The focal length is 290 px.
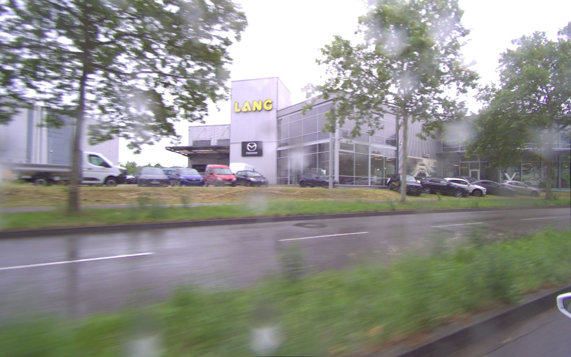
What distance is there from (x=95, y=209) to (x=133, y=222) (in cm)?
203

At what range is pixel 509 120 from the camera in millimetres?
24893

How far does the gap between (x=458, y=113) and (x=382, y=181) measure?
18039 millimetres

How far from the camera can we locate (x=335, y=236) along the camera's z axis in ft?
25.5

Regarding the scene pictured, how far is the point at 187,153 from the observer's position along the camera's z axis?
4871cm

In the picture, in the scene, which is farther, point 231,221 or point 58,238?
point 231,221

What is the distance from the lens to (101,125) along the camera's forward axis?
482 inches

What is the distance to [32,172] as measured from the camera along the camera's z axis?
1771 cm

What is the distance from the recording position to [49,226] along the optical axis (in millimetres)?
7558

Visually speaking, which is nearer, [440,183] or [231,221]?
[231,221]

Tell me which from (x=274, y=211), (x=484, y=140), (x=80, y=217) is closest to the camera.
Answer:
(x=80, y=217)

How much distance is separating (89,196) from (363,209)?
13300mm

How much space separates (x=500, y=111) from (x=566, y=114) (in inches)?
229

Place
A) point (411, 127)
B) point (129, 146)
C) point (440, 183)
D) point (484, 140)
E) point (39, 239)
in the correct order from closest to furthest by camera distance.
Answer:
point (39, 239)
point (129, 146)
point (484, 140)
point (440, 183)
point (411, 127)

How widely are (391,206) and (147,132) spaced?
12.4m

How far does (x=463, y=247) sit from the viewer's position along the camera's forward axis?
5290 millimetres

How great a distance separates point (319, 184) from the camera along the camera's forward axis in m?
25.3

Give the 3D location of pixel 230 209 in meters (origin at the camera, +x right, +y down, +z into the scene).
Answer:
(-2.03, 0.99, 10.45)

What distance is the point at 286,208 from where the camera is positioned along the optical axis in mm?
11749

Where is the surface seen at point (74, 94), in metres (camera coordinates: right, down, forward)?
(-6.82, -2.66, 9.37)

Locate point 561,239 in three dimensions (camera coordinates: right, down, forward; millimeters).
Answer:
(5384, 1109, 5768)

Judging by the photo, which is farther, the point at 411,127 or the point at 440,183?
the point at 411,127

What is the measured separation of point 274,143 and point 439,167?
24.7 metres
